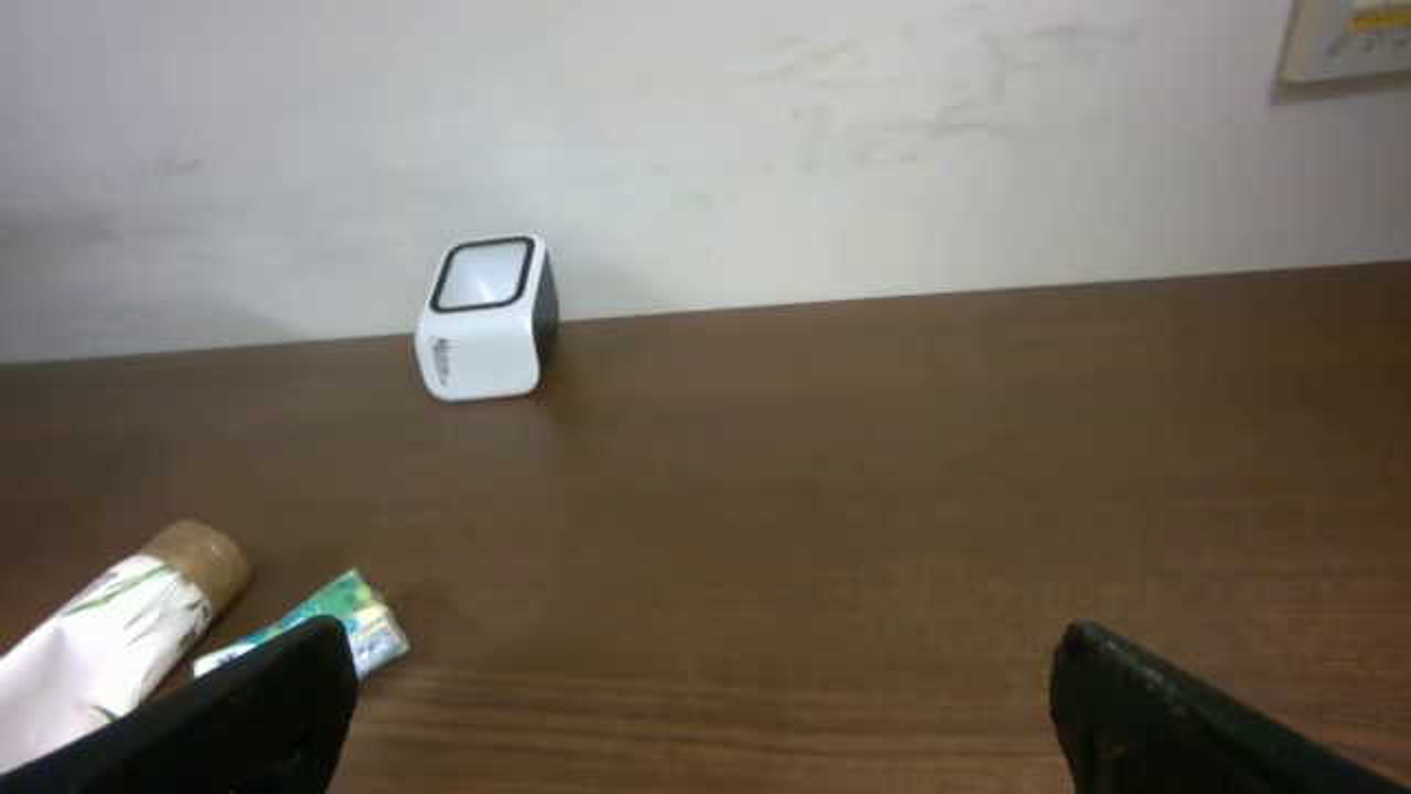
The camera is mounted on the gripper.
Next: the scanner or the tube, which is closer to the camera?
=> the tube
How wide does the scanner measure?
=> 4.2 in
